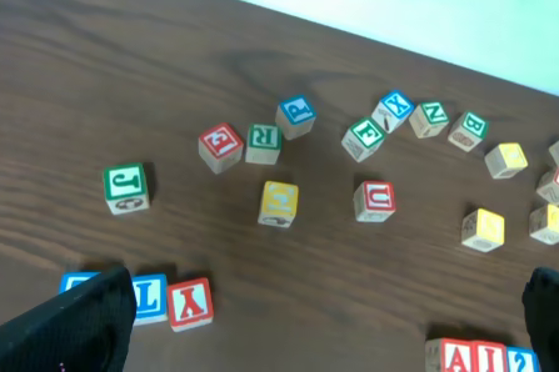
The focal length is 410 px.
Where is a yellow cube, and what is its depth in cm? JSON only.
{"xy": [280, 192], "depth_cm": 36.1}
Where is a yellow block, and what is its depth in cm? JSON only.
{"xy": [489, 220], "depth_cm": 40.4}
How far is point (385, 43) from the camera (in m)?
0.54
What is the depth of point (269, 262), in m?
0.36
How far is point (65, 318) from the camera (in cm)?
7.3
